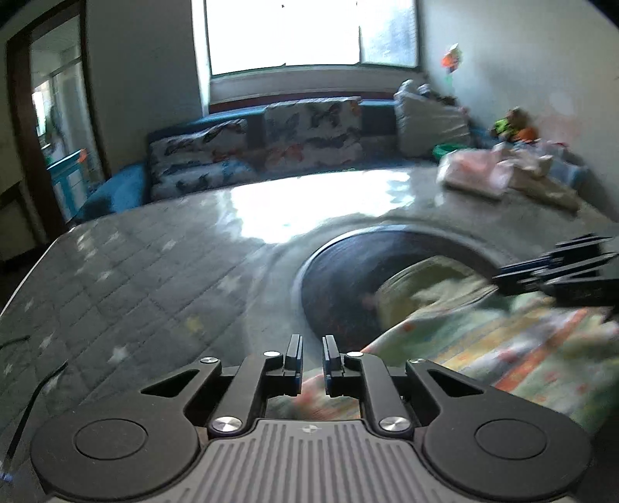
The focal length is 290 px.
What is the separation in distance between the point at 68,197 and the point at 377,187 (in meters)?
3.24

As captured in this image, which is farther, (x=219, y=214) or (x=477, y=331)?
(x=219, y=214)

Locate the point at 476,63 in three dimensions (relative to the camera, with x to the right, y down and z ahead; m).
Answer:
(1.354, -1.713, 1.594)

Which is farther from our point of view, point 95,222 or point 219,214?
point 95,222

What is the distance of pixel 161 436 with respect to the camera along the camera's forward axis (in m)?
0.05

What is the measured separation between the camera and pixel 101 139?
145.3cm

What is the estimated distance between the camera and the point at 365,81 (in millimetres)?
2190

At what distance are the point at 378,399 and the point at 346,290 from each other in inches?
8.00

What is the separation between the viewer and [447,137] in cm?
169.5

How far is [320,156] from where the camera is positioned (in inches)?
65.03

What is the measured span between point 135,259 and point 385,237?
0.33 meters

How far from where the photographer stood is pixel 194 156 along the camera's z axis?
1.50 m

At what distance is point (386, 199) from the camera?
17.27 inches

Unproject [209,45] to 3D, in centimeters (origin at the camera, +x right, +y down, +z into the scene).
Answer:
(-89.3, -201.2, 184.1)

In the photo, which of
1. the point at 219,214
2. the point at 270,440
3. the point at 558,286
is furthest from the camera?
the point at 219,214

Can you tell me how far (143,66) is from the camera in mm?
1268

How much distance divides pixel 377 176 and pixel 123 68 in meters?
1.91

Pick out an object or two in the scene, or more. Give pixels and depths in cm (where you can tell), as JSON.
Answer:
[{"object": "dark round disc", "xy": [340, 278], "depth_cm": 28.9}, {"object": "black cable", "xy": [33, 401]}, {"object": "colourful striped garment", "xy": [484, 348], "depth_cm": 18.1}, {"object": "grey quilted table", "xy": [136, 278], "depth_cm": 30.6}]
